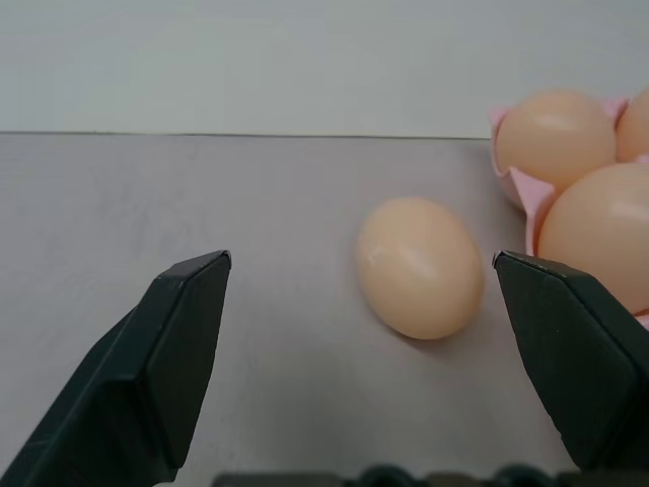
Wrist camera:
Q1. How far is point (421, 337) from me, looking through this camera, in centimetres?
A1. 13.2

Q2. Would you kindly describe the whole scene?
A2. The view looks past a dark gripper with its fingers open toward a plain grey surface, with a paler area beyond it. A smooth, light brown egg rests on the surface between the fingers. At the right edge, similar eggs sit in a pink holder that is only partly in view.

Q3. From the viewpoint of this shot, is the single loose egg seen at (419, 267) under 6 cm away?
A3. No.

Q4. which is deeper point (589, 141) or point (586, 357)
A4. point (589, 141)

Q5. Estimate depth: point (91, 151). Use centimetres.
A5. 19.2

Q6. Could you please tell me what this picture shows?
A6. A light brown egg sits on a pale grey surface between two dark gripper fingers, with more eggs in a pink holder at the right.

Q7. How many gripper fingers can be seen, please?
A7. Two gripper fingers

